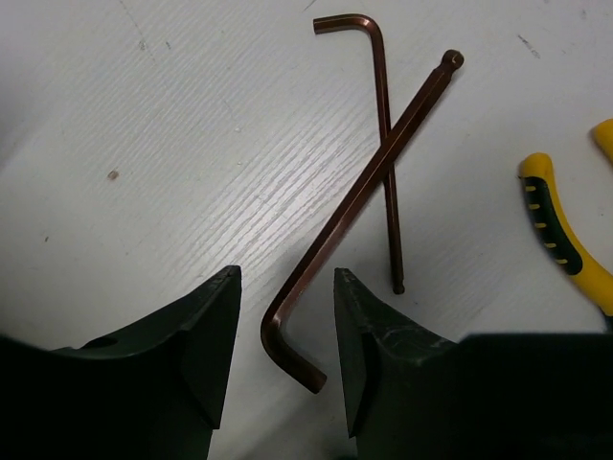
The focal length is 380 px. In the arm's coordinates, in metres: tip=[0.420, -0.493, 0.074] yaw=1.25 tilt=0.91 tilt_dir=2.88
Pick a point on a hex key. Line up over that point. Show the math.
Hex key: pixel (282, 354)
Going straight down, the gripper lands at: (297, 267)
Gap right in the image ≈ -0.009 m
Gap up in the image ≈ -0.047 m
Image right, in the arm's axes = (cos(yaw), sin(yaw)) = (cos(1.25), sin(1.25)) = (0.315, 0.949)
Image up, in the arm's axes = (-sin(yaw), cos(yaw)) = (-0.949, 0.315)
Move = gap right × image right + gap up × image up = -0.009 × (0.315, 0.949) + (-0.047) × (-0.949, 0.315) = (0.042, -0.023) m
New position = tip + move = (0.420, -0.493) + (0.042, -0.023) = (0.462, -0.516) m
Distance to move = √(0.042² + (-0.023)²) = 0.048 m
Lined up before the move (within 0.02 m)? 0.048 ≥ 0.02, so no
